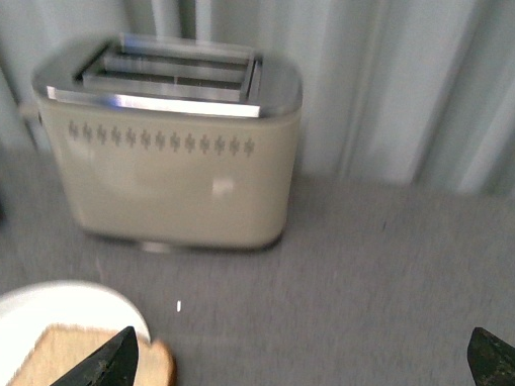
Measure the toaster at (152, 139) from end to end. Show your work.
Actual size ≈ 23.2 cm
Opposite edges: (46, 129), (295, 153)
Apparent size = √((295 − 46)² + (153 − 129)²) = 250 px
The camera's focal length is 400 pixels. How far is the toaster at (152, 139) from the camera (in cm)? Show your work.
Depth = focal length × actual size / apparent size = 400 × 23.2 / 250 = 37.1 cm
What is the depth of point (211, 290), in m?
0.429
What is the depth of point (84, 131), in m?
0.359
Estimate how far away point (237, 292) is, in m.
0.429
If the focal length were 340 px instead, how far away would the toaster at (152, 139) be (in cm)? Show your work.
Depth = focal length × actual size / apparent size = 340 × 23.2 / 250 = 31.6 cm
